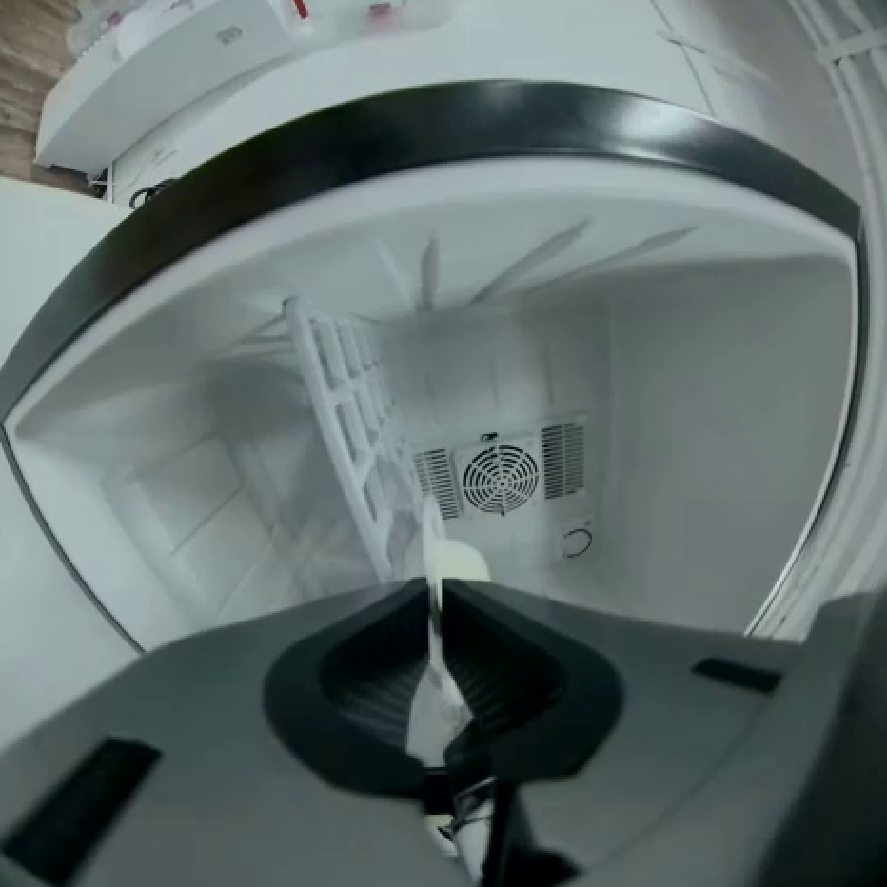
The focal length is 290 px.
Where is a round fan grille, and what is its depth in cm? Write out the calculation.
Position in the image: (501, 478)
Edge pixels: (463, 479), (537, 479)
Size in pixels = 537 - 463 = 74 px
Actual size: about 8.0 cm
Distance = focal length * actual size / size in pixels = 290 * 8.0 / 74 = 31.4 cm
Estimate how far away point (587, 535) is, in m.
0.33
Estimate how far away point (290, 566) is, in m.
0.29
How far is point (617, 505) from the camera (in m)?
0.29
